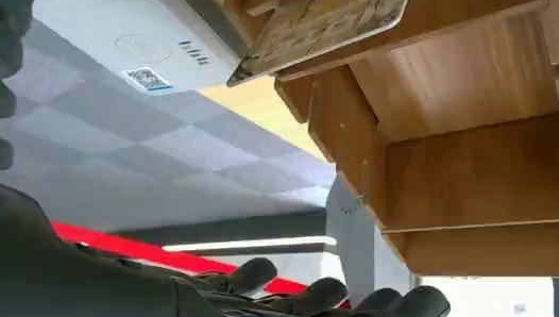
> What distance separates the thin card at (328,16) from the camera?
about 0.131 m
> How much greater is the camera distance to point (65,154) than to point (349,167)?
about 2.805 m
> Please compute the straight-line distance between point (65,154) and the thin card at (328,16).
about 3.198 m
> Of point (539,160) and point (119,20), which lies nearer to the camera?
point (539,160)
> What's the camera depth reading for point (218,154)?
about 2.690 m
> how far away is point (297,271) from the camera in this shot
about 3.530 m
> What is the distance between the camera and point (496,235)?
about 0.224 m
